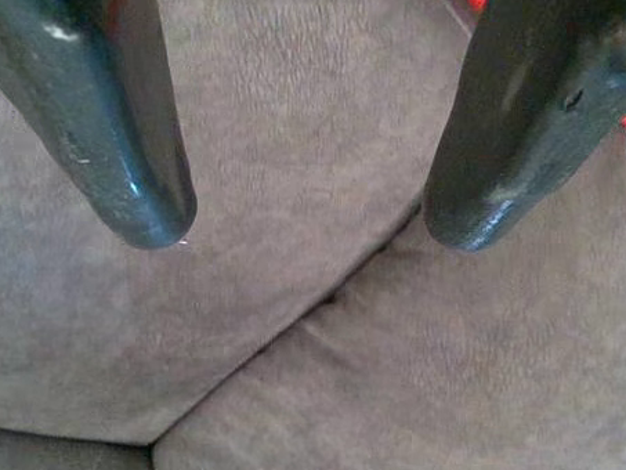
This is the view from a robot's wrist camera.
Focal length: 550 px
**Question:** At what distance from the camera does the spot at (x=528, y=185) appear? Use a full sentence.
**Answer:** Measured from the camera, the spot at (x=528, y=185) is 7.4 cm away.

**Question:** Is a grey sofa in the frame? Answer yes or no.
**Answer:** yes

**Question:** Say the depth of the spot at (x=350, y=237). Use a full sentence.
**Answer:** The spot at (x=350, y=237) has a depth from the camera of 38.6 cm.

